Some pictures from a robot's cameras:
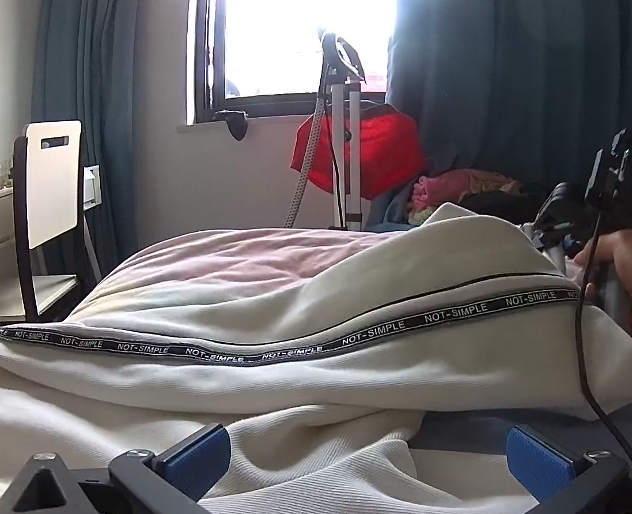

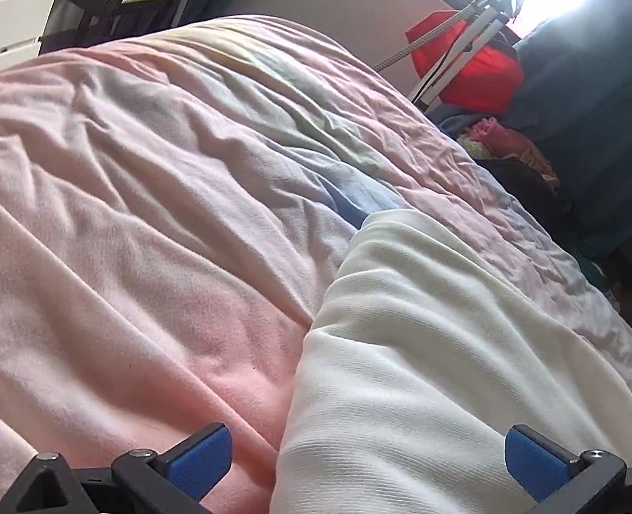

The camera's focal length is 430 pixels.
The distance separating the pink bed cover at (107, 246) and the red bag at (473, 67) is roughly 1345 mm.
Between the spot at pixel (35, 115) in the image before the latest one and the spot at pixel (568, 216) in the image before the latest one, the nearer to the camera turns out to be the spot at pixel (568, 216) in the image before the latest one.
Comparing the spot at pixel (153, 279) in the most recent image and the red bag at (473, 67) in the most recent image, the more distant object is the red bag at (473, 67) in the most recent image.
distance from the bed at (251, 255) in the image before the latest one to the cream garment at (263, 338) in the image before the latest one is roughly 253 mm
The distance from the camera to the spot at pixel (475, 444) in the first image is 210 mm.
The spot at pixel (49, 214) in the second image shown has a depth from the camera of 207 mm.
